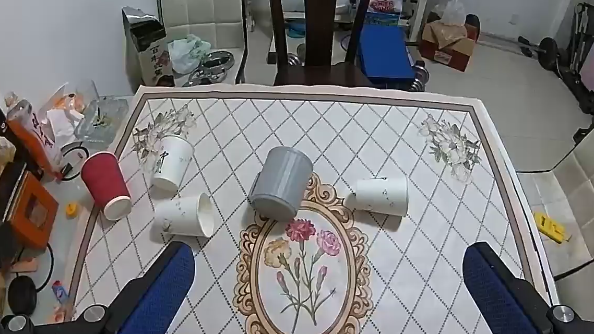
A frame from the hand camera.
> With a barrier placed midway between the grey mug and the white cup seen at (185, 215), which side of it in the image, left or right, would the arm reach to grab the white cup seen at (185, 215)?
left
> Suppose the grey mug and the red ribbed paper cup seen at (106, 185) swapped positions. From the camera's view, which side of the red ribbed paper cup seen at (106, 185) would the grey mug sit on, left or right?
left
